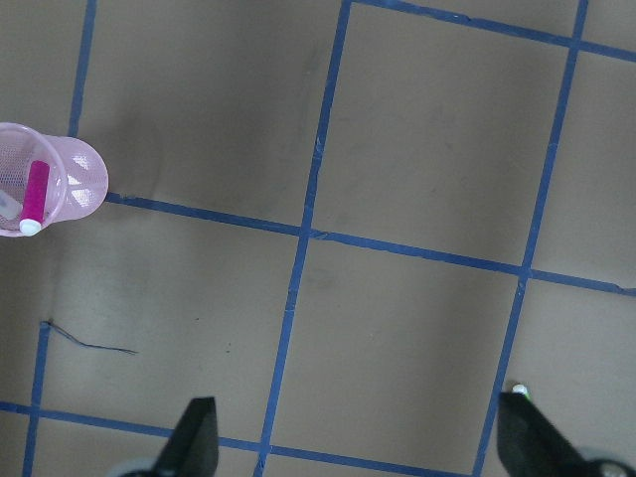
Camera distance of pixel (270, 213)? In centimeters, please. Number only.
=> 47.7
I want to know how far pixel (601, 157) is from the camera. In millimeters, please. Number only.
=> 484
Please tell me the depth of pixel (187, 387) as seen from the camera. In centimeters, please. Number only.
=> 49.3
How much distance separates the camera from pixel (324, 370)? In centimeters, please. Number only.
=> 49.7
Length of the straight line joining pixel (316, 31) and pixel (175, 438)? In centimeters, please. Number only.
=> 42.9
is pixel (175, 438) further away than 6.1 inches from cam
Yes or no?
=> No.
